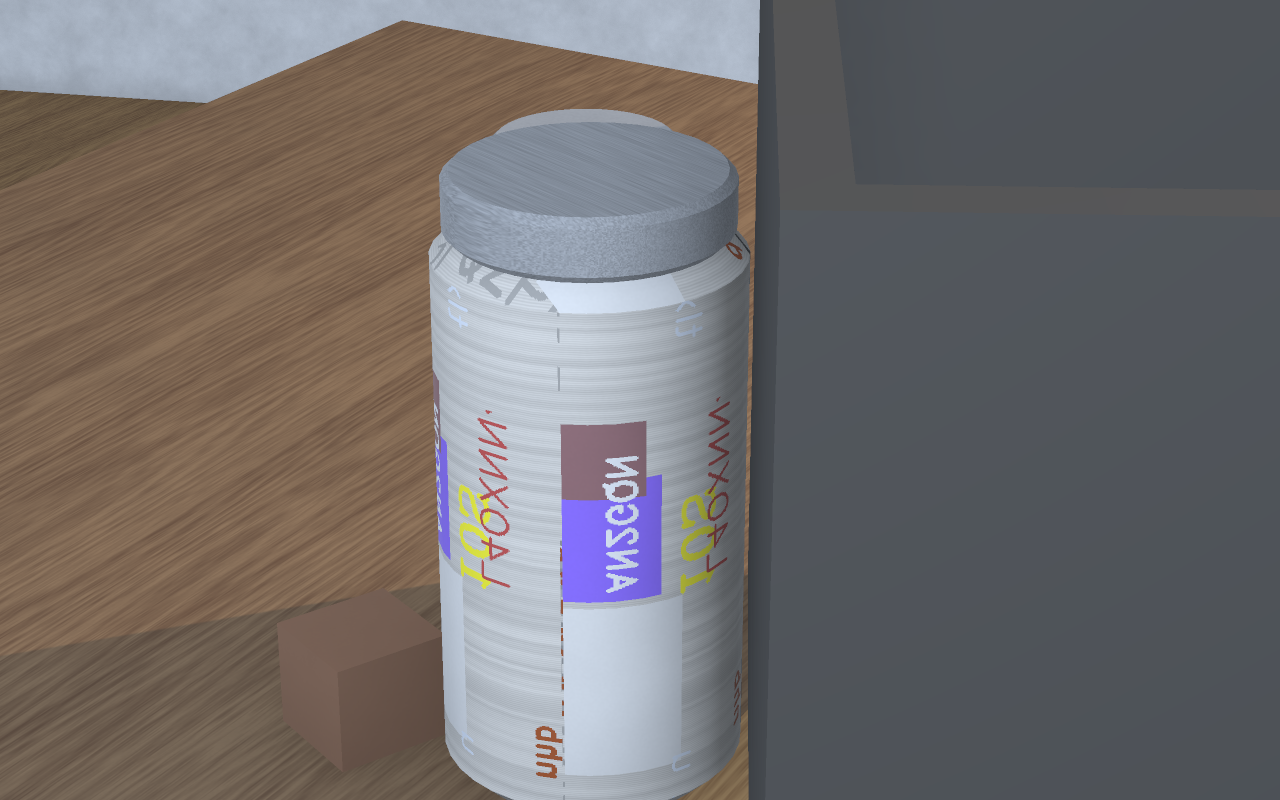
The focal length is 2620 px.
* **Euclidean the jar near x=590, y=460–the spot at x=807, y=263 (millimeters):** 211
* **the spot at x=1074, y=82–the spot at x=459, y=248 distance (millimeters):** 176
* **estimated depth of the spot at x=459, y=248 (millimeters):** 572
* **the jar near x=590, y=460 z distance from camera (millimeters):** 573
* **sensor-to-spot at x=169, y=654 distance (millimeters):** 688
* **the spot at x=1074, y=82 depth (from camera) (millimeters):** 655
